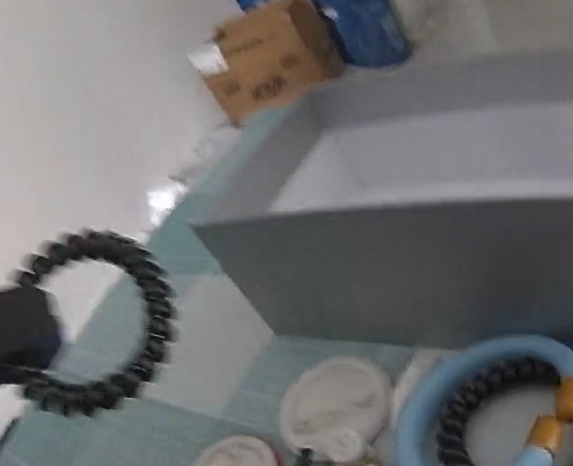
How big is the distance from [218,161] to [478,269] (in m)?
0.284

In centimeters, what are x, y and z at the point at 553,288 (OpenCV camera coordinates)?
(7.0, 1.2, 13.5)

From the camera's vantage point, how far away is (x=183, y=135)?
4.178ft

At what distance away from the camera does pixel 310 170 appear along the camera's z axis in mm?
253

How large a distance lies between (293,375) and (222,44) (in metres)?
1.090

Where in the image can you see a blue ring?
(491, 430)

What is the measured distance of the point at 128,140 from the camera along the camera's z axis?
3.855 feet

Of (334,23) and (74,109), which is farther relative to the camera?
(334,23)

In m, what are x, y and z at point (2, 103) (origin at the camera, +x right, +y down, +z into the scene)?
(-0.550, -0.287, 0.972)

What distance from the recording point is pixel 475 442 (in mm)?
145

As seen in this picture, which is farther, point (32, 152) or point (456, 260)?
point (32, 152)

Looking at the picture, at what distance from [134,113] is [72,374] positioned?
0.984 metres

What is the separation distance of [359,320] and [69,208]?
101.1 cm

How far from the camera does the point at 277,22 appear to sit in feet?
3.668

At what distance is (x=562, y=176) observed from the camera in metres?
0.211

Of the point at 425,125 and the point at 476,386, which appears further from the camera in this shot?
the point at 425,125

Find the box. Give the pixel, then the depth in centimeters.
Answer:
(504, 297), 14.7 centimeters

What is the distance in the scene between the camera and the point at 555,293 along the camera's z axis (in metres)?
0.136

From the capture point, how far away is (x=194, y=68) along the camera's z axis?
1308mm
